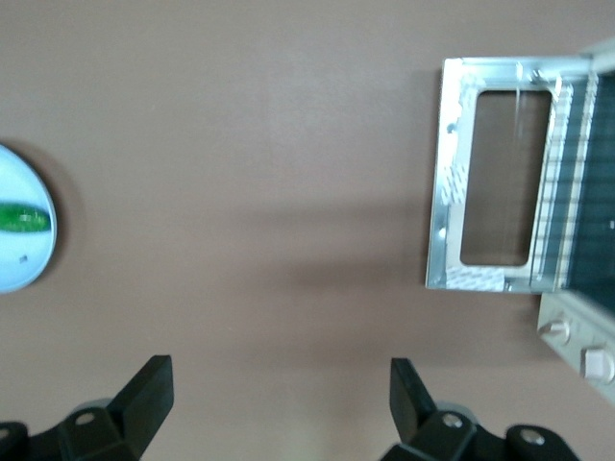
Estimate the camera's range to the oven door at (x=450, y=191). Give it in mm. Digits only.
471
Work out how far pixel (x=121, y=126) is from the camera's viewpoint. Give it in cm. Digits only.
51.1
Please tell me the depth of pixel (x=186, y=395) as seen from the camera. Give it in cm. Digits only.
60.5
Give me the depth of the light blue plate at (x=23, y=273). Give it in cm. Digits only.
55.8
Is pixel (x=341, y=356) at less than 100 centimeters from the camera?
Yes.
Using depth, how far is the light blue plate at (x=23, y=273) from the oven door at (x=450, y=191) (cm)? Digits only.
63.2
